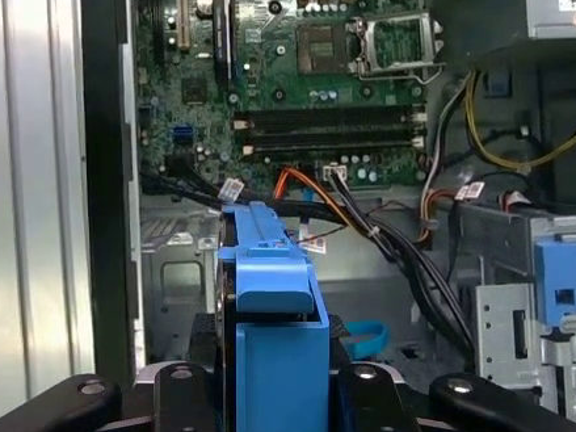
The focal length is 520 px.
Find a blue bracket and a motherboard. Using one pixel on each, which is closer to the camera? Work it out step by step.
Blue bracket: at (281, 349), depth ≈ 11.9 cm
Motherboard: at (288, 41), depth ≈ 44.2 cm
Comparison: 11.9 < 44.2
Closer to the camera: blue bracket
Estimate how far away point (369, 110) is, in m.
0.44
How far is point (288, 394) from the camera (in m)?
0.12
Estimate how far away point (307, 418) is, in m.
0.12
